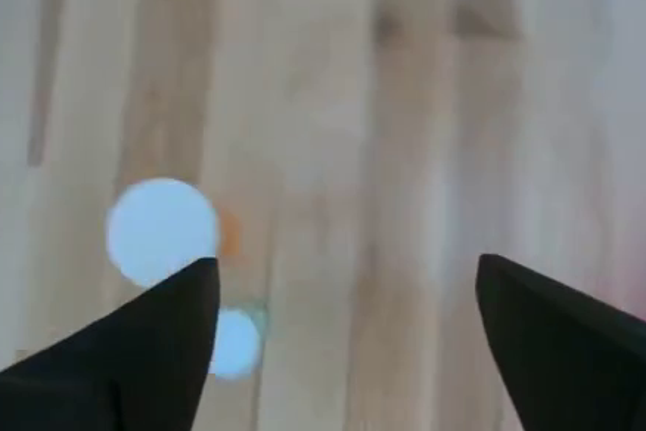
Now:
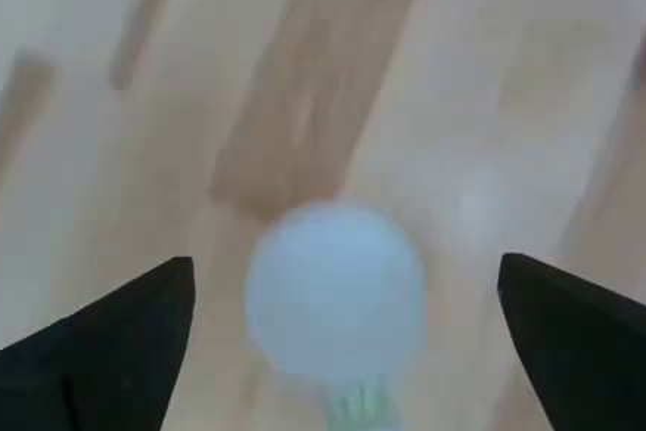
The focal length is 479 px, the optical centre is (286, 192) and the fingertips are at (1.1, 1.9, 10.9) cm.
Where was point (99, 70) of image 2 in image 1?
[20, 158]
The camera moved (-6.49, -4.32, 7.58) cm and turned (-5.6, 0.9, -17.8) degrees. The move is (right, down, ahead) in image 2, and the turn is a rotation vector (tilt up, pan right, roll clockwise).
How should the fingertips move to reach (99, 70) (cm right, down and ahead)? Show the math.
Same point in image 1: (20, 158)
Lens distortion: small
With the camera's turn undone = (20, 158) rotated by (5.6, -0.9, 17.8) degrees = (36, 27)
Parallax in x = 36 - 99 = -63 px
Pixels from centre = 36 - 286 = -250 px
Depth = (focal length * move right - pixels from centre * move ahead) / parallax = (479 * (-6.49) - (-250) * 7.58) / (-63) = (-3108.71 - (-1895)) / (-63) = -1213.71 / (-63) = 19.3 cm
Right of the camera = (x - centre x) * depth / focal length = (99 - 286) * 19.3 / 479 = -7.5 cm
Down from the camera = (y - centre y) * depth / focal length = (70 - 192) * 19.3 / 479 = -4.9 cm
Offset = (right, down, depth) - fingertips = (-7.5, -4.9, 19.3) - (1.1, 1.9, 10.9) = (-8.6, -6.8, 8.4) cm
Between the fingers? no
